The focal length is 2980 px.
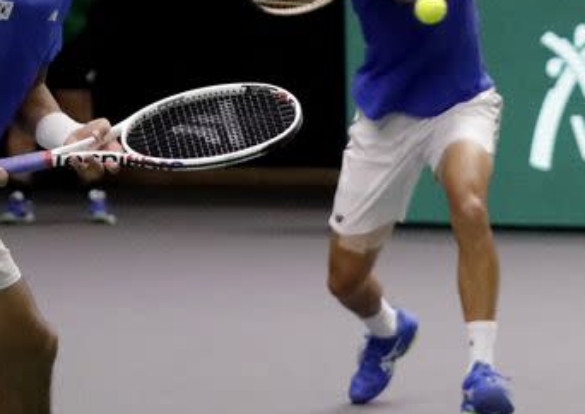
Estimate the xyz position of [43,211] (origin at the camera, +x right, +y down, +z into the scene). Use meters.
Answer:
(-1.47, 0.03, 17.58)

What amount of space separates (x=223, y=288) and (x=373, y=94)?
3.61 m

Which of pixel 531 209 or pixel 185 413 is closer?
pixel 185 413

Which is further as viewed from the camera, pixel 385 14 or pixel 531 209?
pixel 531 209

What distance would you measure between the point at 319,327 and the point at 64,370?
152 centimetres

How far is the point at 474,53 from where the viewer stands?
9978mm

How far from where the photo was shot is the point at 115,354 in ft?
37.0

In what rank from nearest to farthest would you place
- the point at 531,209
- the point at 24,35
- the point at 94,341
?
the point at 24,35 → the point at 94,341 → the point at 531,209

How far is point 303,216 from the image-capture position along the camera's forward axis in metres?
16.9

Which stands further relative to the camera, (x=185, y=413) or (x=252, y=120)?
(x=185, y=413)

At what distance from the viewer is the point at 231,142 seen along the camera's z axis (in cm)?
717

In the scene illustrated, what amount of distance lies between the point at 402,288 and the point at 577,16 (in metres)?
2.83

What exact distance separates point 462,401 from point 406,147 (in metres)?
0.86

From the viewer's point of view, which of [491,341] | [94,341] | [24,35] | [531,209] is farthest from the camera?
[531,209]

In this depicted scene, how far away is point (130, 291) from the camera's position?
13332 millimetres

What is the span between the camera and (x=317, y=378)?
1065cm

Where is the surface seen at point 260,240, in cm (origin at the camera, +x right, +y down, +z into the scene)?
(-16, 17, 1555)

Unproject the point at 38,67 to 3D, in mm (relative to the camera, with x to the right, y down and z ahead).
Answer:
(-587, -322, 6888)

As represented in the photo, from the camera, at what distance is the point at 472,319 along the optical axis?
372 inches

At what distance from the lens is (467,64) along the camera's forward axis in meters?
9.93

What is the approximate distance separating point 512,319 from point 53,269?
9.43 feet

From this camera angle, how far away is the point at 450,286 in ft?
43.8

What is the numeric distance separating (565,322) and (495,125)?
239 centimetres
